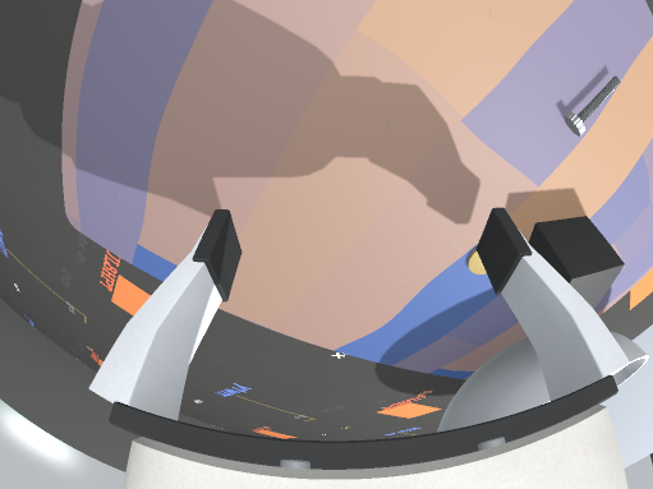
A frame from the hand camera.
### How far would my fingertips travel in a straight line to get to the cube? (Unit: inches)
About 3.7 in.

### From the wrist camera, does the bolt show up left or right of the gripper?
Right.

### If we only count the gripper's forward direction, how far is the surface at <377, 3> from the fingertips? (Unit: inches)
About 0.6 in.

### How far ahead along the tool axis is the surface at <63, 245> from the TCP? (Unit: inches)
About 0.8 in.

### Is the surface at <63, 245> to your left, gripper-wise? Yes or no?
Yes.

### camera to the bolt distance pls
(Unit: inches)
About 3.1 in.

